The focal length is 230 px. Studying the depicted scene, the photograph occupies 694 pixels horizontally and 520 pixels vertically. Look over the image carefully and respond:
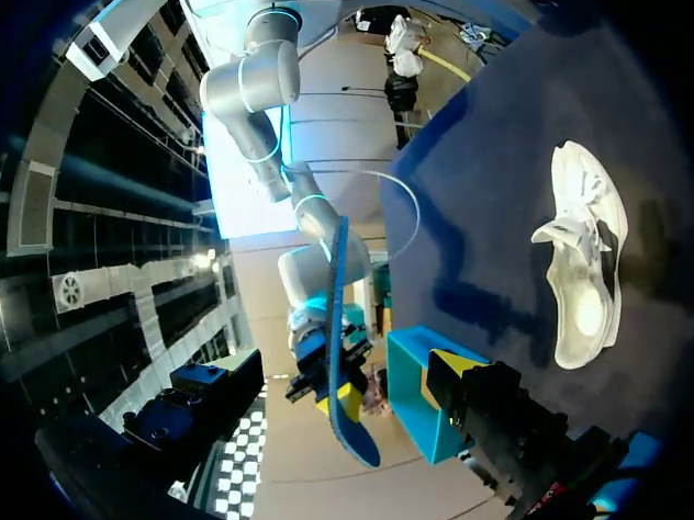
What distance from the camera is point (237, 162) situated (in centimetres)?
143.8

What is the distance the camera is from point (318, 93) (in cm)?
195.5

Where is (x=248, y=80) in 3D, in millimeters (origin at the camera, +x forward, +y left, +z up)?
(275, 163, 301)

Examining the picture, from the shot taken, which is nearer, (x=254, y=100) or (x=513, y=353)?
(x=254, y=100)

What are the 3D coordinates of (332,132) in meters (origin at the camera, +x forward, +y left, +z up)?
(2.069, 0.146, 1.279)

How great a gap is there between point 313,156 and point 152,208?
422.4 cm

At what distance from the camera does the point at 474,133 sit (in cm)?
40.2

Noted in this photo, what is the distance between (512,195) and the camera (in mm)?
343

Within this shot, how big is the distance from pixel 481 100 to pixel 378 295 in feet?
6.429

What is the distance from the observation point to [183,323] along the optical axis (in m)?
4.495

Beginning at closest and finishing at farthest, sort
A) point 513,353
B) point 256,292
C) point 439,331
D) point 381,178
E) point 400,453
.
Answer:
point 513,353 → point 439,331 → point 381,178 → point 400,453 → point 256,292

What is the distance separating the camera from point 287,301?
2.410 m

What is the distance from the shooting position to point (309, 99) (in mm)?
1953

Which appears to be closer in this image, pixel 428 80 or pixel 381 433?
pixel 428 80

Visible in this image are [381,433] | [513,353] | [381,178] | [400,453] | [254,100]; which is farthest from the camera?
[381,433]

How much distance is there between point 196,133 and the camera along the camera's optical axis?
4921 mm

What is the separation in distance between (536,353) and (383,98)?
8.636 feet

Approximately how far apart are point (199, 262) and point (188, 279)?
70.0 centimetres

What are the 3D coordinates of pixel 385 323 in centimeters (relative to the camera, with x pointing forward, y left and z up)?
(200.3, -34.9, -56.3)

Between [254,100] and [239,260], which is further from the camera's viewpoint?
[239,260]

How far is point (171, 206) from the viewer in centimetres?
435.7

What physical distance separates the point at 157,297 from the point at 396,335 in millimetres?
5217

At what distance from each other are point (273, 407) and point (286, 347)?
2.519 ft
